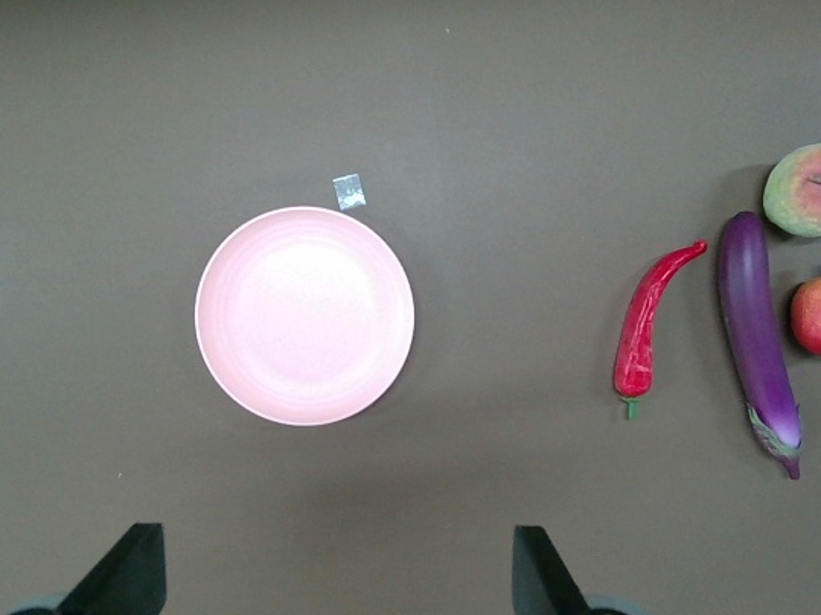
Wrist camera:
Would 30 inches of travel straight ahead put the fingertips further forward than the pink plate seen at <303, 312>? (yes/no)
yes
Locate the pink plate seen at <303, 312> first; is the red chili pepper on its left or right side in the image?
right
